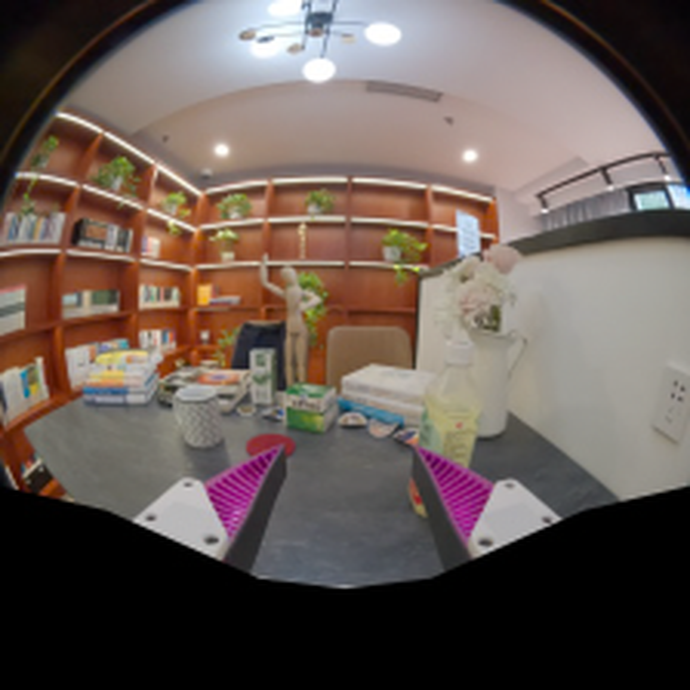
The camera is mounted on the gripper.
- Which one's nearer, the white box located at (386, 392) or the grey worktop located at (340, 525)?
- the grey worktop
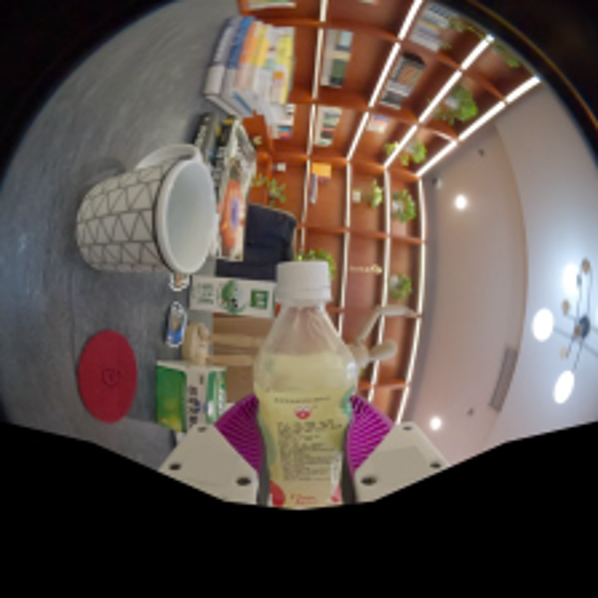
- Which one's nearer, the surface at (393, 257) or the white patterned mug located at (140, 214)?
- the white patterned mug located at (140, 214)
